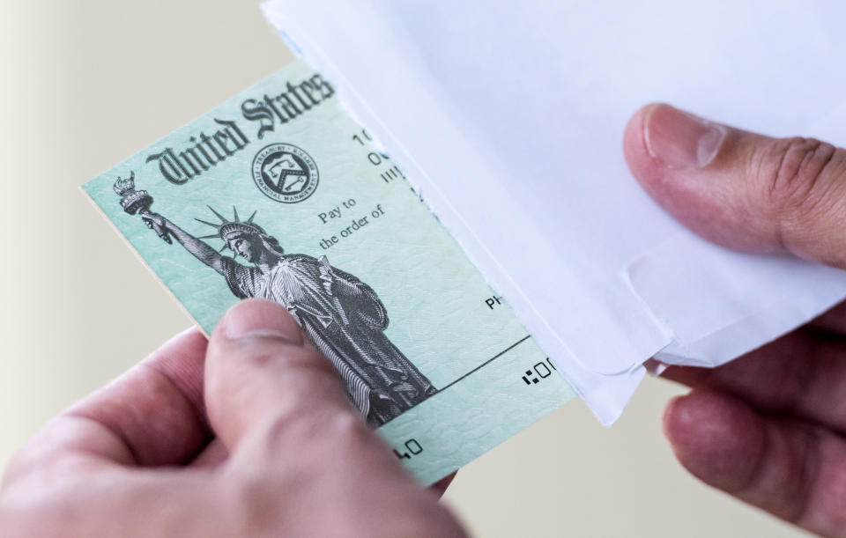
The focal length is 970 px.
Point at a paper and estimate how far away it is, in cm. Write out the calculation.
Pixel: (334, 266)
Edges: (168, 136), (528, 424)
Size in the image = √((528 − 168)² + (424 − 136)²) = 461 px
Real size ≈ 8.6 cm
Depth = focal length × real size ÷ size in the image = 970 × 8.6 ÷ 461 = 18.1 cm
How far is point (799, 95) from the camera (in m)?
0.193
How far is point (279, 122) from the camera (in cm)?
18.8
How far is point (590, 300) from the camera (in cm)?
18.2
